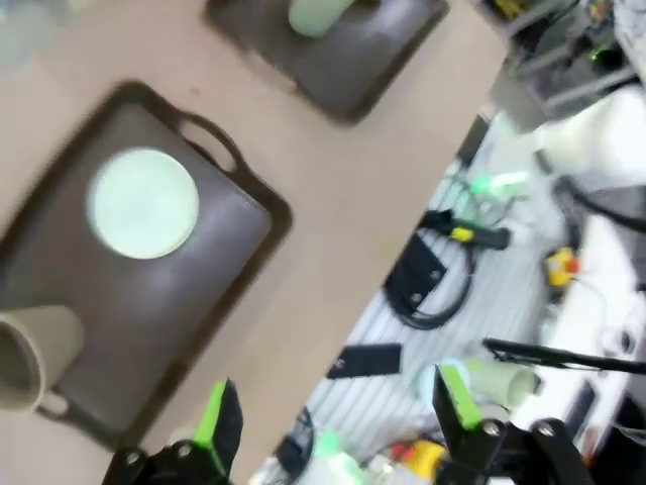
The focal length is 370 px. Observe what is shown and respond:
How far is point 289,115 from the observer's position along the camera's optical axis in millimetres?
467

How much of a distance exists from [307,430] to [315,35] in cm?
64.0

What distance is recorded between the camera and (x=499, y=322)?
2.540ft

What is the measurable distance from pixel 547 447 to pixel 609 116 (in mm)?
648

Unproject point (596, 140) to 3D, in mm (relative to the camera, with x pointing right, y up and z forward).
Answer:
(483, 189, 495)

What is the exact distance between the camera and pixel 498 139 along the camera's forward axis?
0.77 meters

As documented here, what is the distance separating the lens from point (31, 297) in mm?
340

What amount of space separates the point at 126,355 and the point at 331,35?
1.722 feet

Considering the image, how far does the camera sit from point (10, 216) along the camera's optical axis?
0.32 meters

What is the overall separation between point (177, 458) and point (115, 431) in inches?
15.52

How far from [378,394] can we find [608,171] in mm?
593

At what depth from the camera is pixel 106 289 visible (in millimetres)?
376

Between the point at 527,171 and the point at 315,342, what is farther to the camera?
the point at 527,171

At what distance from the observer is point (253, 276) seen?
0.41 m

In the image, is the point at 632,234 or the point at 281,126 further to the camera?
the point at 632,234

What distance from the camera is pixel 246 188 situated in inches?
17.20

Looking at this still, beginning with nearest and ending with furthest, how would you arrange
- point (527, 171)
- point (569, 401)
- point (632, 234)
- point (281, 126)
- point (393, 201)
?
point (281, 126) < point (393, 201) < point (527, 171) < point (569, 401) < point (632, 234)

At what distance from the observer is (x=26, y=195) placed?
326mm

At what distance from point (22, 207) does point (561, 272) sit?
1074 mm

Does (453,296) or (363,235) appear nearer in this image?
(363,235)

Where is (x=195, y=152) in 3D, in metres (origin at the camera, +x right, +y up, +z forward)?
(-0.155, 0.118, 0.420)

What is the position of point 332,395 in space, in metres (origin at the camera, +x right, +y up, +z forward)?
(0.019, -0.264, 0.622)

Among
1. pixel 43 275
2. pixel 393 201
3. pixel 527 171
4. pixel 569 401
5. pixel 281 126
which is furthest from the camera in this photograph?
pixel 569 401
